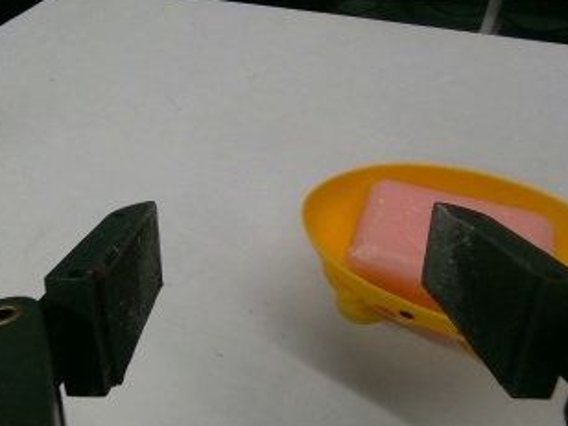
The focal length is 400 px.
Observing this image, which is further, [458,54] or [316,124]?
[458,54]

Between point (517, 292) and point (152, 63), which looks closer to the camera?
point (517, 292)

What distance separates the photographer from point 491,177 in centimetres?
18.5

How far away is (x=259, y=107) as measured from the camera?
32.4cm

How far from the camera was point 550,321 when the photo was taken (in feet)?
0.23

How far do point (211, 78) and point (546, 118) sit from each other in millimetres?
262

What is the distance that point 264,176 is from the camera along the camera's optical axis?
0.909 feet

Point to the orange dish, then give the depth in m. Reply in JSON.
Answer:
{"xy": [419, 316], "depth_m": 0.153}

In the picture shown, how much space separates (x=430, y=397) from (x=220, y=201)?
6.44 inches

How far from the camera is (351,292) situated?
0.562ft

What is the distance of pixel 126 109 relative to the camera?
0.34 meters

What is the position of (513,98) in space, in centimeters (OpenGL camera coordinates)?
(16.7, 8.4, -30.3)

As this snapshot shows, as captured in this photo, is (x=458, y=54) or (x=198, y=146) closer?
(x=198, y=146)

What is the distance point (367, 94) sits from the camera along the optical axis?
320 millimetres

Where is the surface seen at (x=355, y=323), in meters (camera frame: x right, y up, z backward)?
(0.036, -0.056, -0.206)

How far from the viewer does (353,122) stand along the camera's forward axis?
11.89 inches

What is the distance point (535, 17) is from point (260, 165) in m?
1.68

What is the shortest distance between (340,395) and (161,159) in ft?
0.67
